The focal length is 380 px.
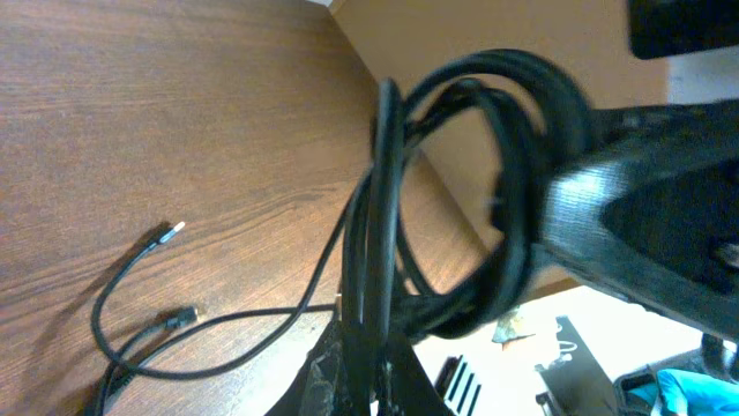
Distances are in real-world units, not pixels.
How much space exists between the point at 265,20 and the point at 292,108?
0.200m

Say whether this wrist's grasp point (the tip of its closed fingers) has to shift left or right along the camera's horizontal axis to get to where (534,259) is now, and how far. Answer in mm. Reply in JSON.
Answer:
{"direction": "right", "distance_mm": 41}

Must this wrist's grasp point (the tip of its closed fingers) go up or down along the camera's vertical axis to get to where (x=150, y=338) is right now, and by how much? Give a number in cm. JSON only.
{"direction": "down", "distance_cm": 7.4}

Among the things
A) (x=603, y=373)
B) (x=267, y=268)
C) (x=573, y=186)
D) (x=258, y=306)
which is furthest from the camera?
(x=603, y=373)

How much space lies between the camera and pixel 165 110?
431mm

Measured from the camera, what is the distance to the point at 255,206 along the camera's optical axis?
0.457 m

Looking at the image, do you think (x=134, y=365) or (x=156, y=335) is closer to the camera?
(x=134, y=365)

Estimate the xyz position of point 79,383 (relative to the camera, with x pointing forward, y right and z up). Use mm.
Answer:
(266, -209, -125)

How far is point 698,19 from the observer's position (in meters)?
0.123

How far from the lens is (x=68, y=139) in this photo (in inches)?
13.39

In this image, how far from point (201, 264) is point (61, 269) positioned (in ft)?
0.363

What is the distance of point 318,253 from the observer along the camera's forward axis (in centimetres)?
49.4

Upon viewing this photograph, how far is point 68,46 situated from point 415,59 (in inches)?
25.48

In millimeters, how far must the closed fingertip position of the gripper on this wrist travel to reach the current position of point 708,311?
89

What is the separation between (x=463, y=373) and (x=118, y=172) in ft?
1.707

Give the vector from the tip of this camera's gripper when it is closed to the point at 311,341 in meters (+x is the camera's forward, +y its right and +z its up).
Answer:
(0.325, -0.065, -0.115)

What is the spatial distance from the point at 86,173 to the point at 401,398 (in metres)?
0.386

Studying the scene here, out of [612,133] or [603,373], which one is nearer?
[612,133]

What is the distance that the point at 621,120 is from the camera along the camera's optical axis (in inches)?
4.45

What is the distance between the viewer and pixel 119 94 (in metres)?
0.398

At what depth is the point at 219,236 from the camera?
0.403m

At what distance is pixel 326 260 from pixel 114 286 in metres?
0.243

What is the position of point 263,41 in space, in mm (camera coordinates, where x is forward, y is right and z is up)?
(642, -183, 288)

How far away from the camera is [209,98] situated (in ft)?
1.602

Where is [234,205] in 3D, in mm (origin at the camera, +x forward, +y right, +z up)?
(436, -157, 4)

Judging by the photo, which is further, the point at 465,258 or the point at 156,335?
the point at 465,258

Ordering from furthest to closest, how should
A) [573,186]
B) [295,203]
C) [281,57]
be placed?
[281,57]
[295,203]
[573,186]
